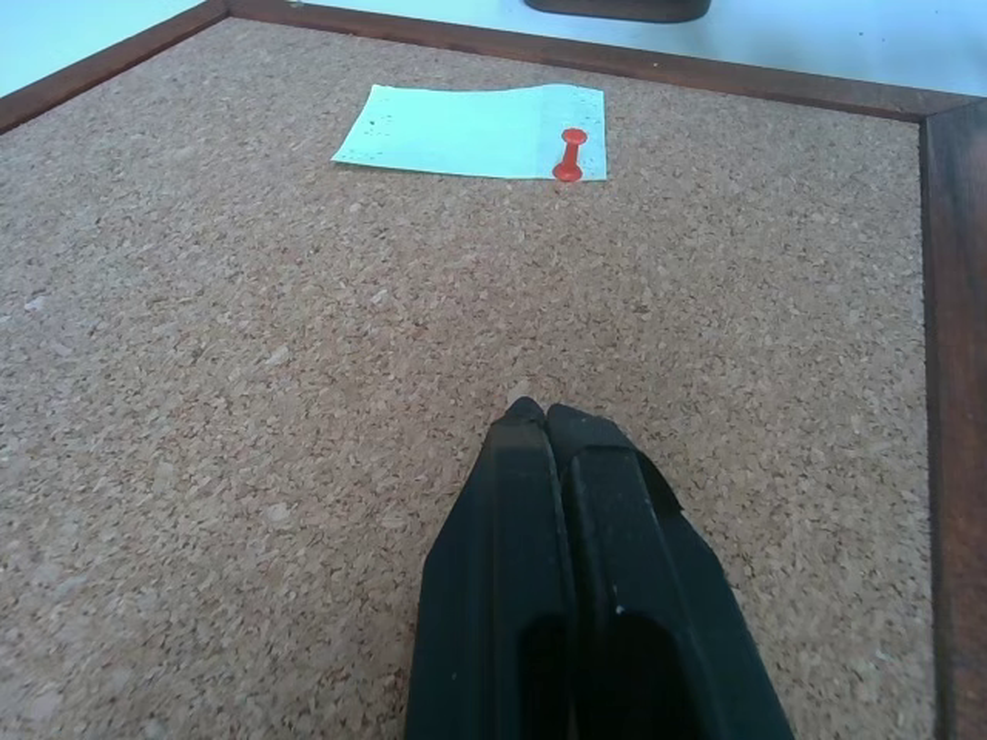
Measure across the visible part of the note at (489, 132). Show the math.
Actual span ≈ 7.6 cm
Endpoints: (349, 132), (605, 132)
Span in the image = 605 - 349 = 256 px
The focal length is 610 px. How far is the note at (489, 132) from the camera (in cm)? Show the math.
Depth = focal length × actual span / span in the image = 610 × 7.6 / 256 = 18.1 cm
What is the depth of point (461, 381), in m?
0.117
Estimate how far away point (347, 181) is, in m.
0.165
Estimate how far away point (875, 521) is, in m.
0.097
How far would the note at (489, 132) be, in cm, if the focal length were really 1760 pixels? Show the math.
Depth = focal length × actual span / span in the image = 1760 × 7.6 / 256 = 52.2 cm
